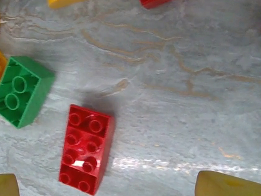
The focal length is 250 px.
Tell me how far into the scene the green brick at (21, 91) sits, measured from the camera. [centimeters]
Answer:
~17.7 cm
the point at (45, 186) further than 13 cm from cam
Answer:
yep
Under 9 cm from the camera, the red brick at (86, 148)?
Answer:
nope
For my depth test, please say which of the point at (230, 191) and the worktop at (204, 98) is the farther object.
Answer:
the worktop at (204, 98)
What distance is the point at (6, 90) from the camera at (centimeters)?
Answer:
~18.4 cm
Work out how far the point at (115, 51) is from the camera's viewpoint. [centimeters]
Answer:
~17.6 cm
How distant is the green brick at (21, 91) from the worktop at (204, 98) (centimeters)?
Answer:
~13.1 cm
